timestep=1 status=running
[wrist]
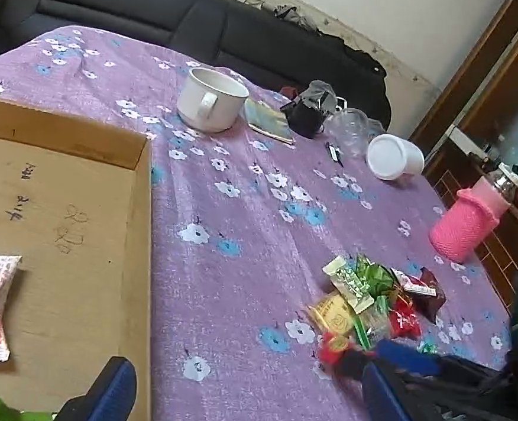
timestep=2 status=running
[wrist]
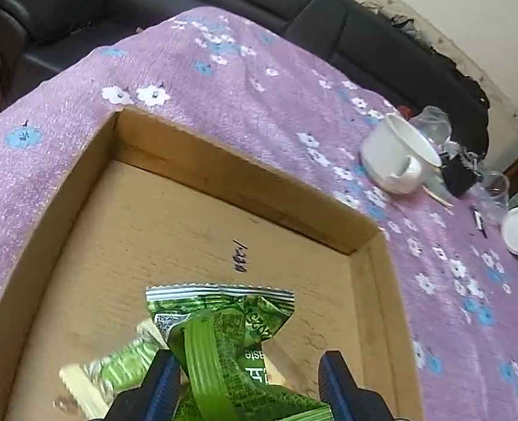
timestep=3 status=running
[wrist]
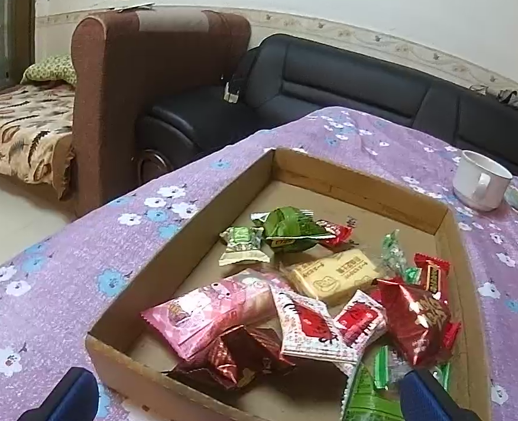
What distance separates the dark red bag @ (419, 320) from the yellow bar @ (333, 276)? 7.8 centimeters
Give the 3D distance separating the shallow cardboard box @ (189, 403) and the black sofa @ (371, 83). 157.3 centimeters
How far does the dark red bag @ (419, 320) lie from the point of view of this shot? 18.9 centimeters
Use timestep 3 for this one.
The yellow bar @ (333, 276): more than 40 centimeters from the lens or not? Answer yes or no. no
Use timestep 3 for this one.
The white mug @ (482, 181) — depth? 41.1 centimeters
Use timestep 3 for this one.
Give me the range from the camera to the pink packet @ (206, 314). 19.5 centimeters
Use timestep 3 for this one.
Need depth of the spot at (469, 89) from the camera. 141.3 centimeters
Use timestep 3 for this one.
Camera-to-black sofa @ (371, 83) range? 147.3 centimeters
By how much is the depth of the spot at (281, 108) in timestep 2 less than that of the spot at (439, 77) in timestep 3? 105.3 centimeters
